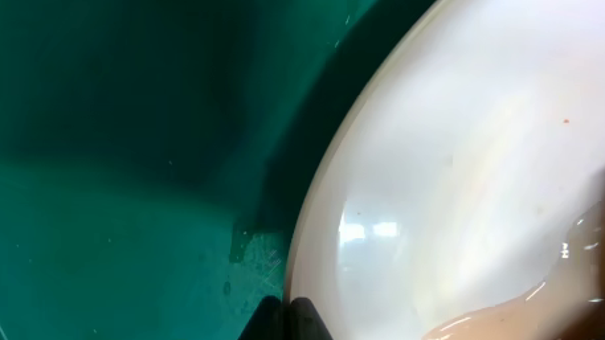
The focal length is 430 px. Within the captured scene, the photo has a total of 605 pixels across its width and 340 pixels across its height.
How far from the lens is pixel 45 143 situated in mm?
95

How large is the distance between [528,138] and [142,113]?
0.095 m

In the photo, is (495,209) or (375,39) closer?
(375,39)

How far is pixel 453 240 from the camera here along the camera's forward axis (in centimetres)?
11.8

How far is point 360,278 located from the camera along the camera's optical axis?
114 mm

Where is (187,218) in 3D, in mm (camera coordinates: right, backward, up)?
(-29, -108, -12)

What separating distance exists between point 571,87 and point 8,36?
0.128 metres

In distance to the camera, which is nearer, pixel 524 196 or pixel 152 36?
pixel 152 36

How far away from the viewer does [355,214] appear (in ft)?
0.355

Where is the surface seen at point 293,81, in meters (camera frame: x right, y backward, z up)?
(-0.002, -0.096, 0.020)

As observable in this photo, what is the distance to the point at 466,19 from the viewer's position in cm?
9.6

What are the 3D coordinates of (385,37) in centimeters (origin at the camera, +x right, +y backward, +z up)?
(1.9, -9.7, 3.0)

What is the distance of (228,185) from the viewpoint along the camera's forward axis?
0.346 ft

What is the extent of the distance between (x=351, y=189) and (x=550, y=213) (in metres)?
0.058

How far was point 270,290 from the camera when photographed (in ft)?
0.394

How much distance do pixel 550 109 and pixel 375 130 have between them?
45 millimetres

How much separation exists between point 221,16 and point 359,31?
30 mm

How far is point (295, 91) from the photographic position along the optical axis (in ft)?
0.319

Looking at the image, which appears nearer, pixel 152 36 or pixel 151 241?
pixel 152 36

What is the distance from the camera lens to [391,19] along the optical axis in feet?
0.314

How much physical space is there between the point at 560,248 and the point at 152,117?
0.116m
